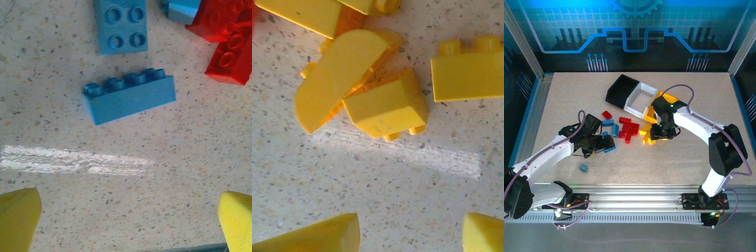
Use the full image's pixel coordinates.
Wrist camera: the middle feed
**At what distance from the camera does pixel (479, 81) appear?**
0.101 m

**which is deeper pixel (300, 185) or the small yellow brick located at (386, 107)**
Pixel (300, 185)

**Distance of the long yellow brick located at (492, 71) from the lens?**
0.098 m

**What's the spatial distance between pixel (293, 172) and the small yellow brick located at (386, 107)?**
0.108 m

